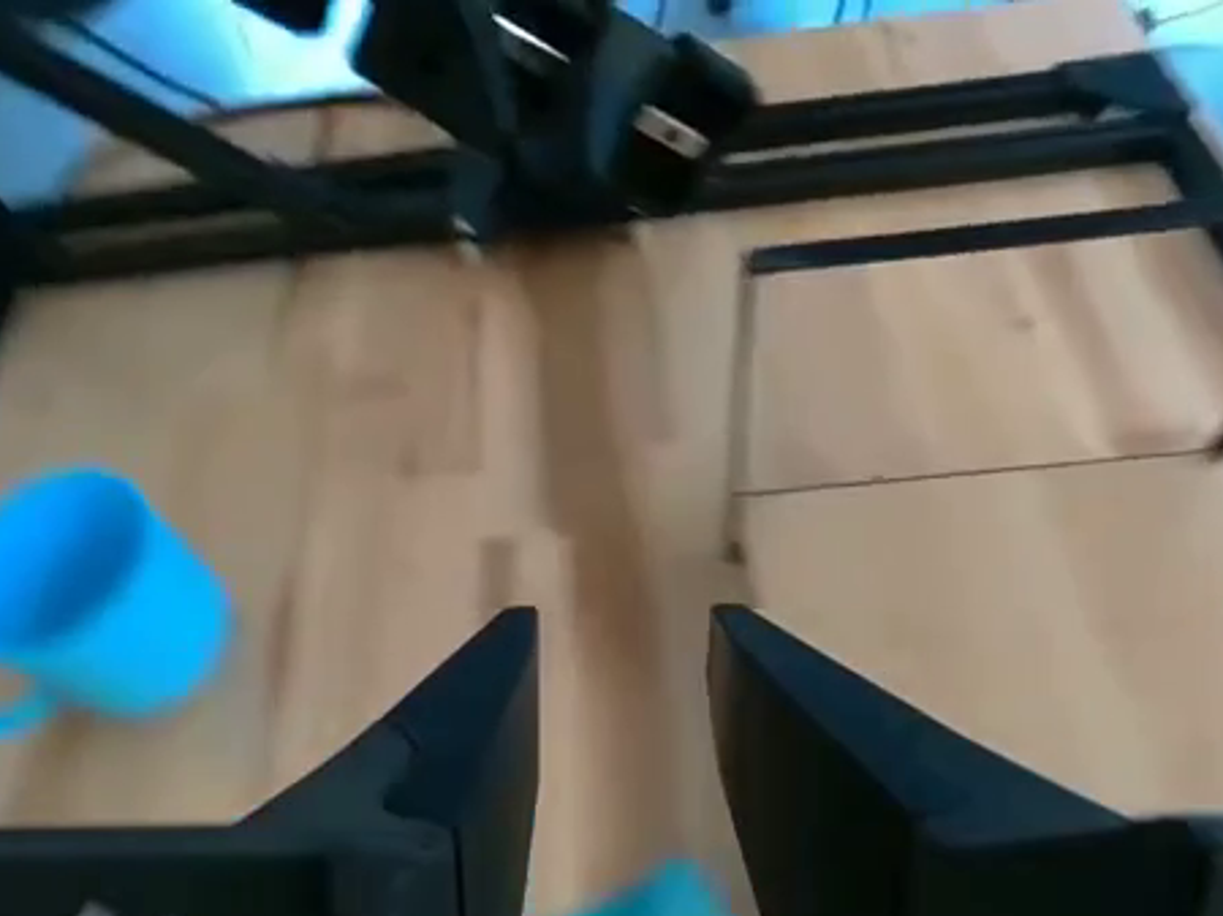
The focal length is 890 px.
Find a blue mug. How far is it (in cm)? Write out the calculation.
Location: (66, 588)
Opposite edges: (42, 480), (74, 704)
Size in the image = √((74 − 42)² + (704 − 480)²) = 226 px
True size ≈ 9.7 cm
Distance from the camera = focal length × true size / size in the image = 890 × 9.7 / 226 = 38.2 cm
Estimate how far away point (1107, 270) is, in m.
0.494
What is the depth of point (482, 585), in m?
0.433
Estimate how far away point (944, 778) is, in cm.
6.5
